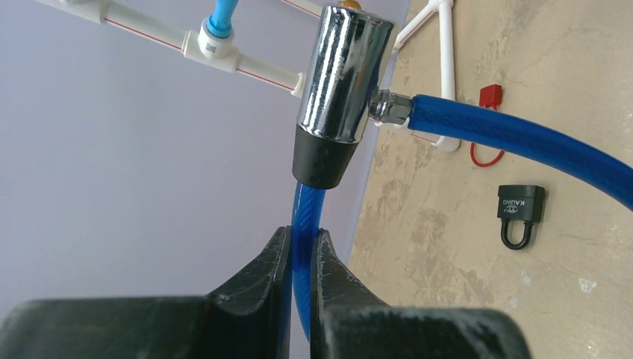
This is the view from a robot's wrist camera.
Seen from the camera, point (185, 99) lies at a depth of 27.5 inches.
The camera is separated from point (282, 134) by 30.7 inches.
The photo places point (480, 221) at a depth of 19.9 inches.
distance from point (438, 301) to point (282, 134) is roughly 19.4 inches
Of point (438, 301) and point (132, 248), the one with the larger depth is point (132, 248).
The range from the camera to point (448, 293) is 20.7 inches.
